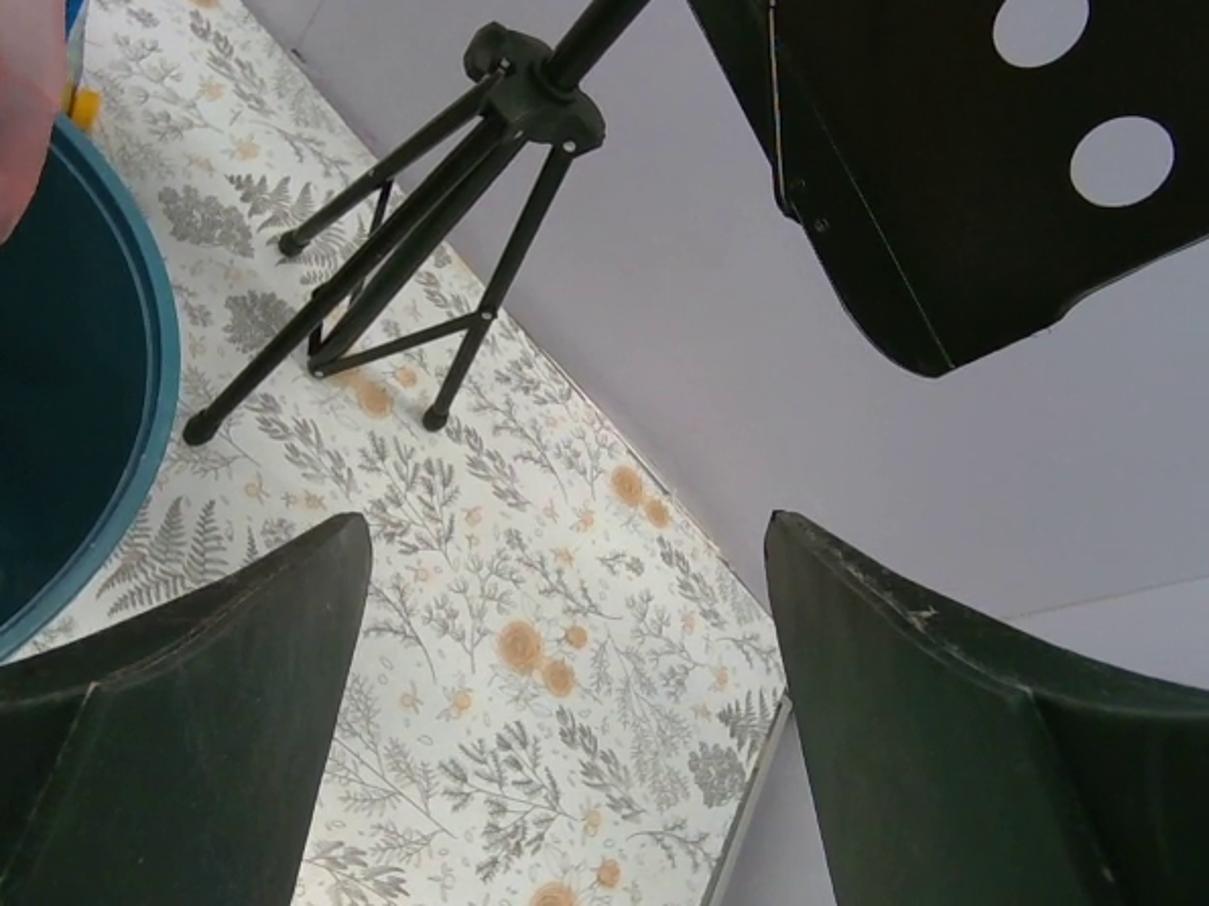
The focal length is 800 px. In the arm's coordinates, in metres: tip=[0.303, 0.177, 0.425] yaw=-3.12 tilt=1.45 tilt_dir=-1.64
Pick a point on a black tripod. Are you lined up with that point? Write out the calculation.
Black tripod: pixel (525, 98)
Where the gripper would land, going straight down: (135, 779)
Gap right in the picture ≈ 0.038 m
Gap up in the picture ≈ 0.258 m
Picture right, in the arm's axes = (cos(yaw), sin(yaw)) = (cos(-3.12), sin(-3.12)) = (-1.000, -0.022)
Picture up, in the arm's axes = (-sin(yaw), cos(yaw)) = (0.022, -1.000)
Move = gap right × picture right + gap up × picture up = 0.038 × (-1.000, -0.022) + 0.258 × (0.022, -1.000) = (-0.032, -0.259) m
New position = tip + move = (0.303, 0.177) + (-0.032, -0.259) = (0.271, -0.082) m
Distance to move = √((-0.032)² + (-0.259)²) = 0.261 m
Lined up (within 0.02 m)? 0.261 ≥ 0.02, so no
